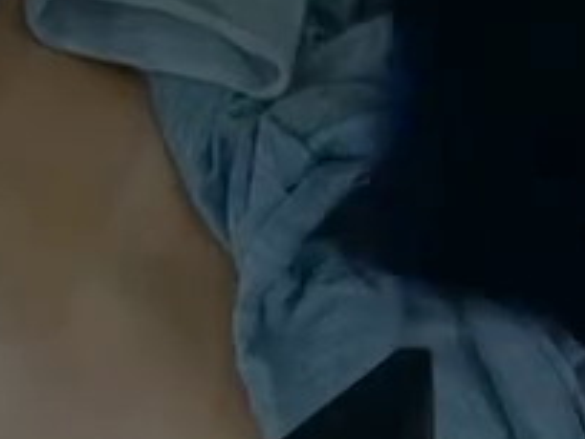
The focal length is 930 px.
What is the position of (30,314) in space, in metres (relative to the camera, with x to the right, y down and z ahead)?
(-0.068, 0.025, 0.268)

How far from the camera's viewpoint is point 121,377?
0.27 m

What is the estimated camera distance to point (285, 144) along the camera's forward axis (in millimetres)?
274

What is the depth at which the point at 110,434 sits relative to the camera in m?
0.26

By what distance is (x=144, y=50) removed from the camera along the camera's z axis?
0.30 metres

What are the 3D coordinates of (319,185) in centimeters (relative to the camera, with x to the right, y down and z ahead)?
(0.9, -1.0, 27.2)

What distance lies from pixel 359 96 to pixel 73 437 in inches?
4.95

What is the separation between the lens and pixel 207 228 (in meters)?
0.29

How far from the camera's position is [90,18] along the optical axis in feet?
0.98

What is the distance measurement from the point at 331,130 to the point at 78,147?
0.243 ft

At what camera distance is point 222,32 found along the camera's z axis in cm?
28.7

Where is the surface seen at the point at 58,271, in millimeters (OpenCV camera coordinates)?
(-62, 14, 275)

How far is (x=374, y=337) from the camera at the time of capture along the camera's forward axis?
27.0cm

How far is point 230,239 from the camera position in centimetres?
28.2

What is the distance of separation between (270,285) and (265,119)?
0.05 meters
